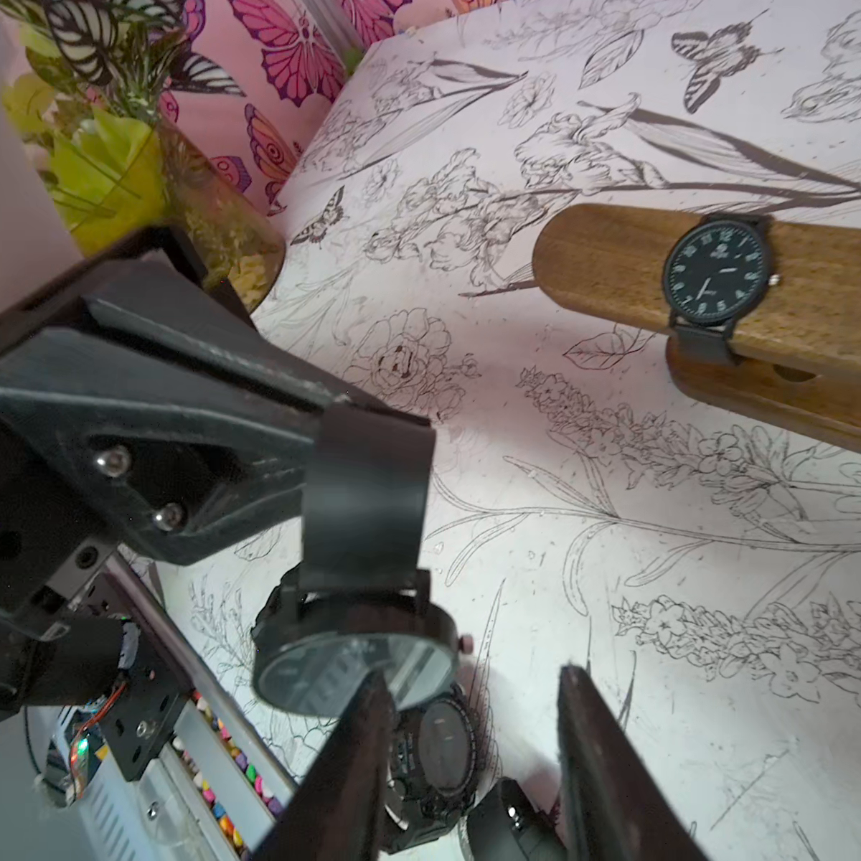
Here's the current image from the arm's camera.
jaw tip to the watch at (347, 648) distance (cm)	3
